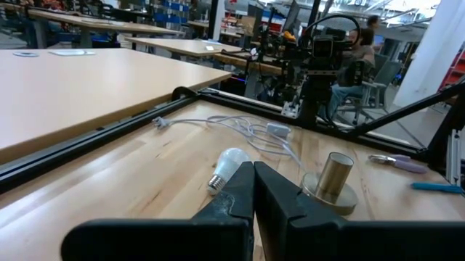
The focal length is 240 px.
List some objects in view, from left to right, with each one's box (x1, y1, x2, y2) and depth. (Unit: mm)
- white power cord: [153, 115, 306, 172], 647 mm
- white light bulb: [207, 148, 250, 195], 418 mm
- brass lamp base: [301, 173, 358, 215], 388 mm
- purple-handled pliers: [368, 154, 428, 173], 596 mm
- teal pen: [411, 182, 464, 194], 512 mm

